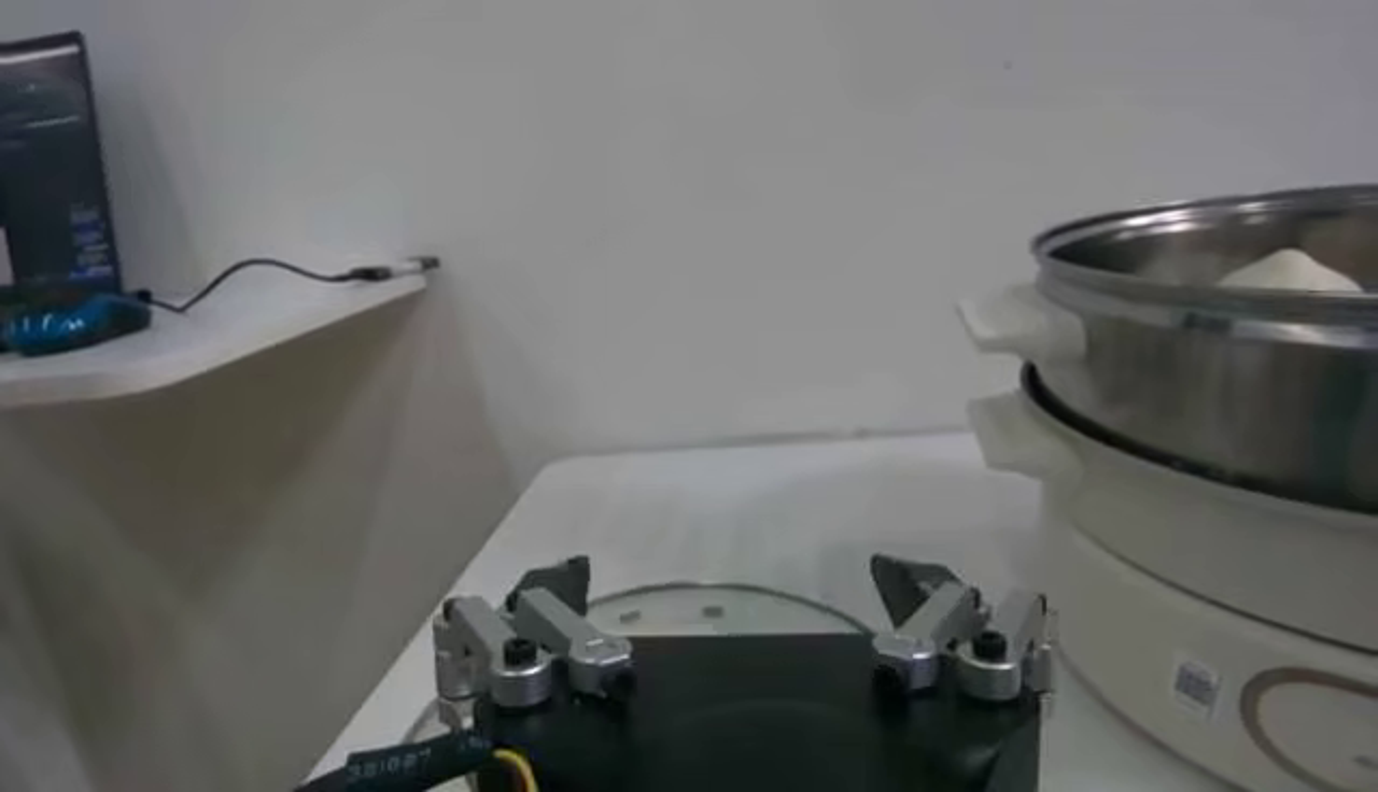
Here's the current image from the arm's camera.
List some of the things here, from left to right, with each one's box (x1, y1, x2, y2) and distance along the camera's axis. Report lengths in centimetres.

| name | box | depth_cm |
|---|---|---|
| white wall shelf | [0, 269, 426, 409] | 56.4 |
| blue computer mouse | [2, 295, 151, 357] | 49.4 |
| white electric steamer pot | [960, 187, 1378, 792] | 26.1 |

